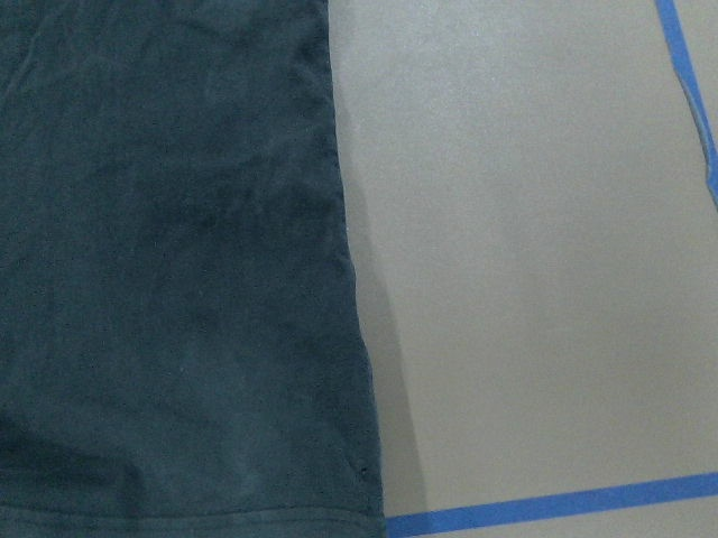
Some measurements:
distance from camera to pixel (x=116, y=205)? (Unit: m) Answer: 0.279
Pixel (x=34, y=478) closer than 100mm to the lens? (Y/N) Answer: N.
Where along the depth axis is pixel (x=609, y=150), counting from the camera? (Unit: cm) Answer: 26.7
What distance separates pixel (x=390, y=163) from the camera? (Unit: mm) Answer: 276
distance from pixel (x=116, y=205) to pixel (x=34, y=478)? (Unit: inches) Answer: 5.6
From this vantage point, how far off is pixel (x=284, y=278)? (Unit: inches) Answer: 10.4
